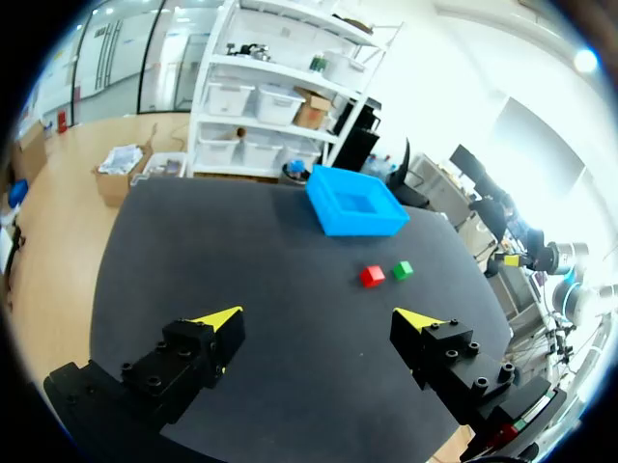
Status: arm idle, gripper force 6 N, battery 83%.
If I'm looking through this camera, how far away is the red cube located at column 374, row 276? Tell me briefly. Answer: Estimated at 35.9 centimeters.
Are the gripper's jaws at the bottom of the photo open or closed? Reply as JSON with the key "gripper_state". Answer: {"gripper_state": "open"}
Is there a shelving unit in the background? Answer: Yes, there is.
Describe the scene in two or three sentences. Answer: A dark tabletop holds a blue bin and two small cubes, one red and one green, with black gripper parts with yellow tips in the foreground. Behind the table are white shelves with plastic containers and a cardboard box. The room has a light wood-coloured floor and glass panels at the back left.
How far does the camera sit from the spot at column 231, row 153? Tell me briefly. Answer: I'd estimate 129.9 centimeters.
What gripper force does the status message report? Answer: 6 N
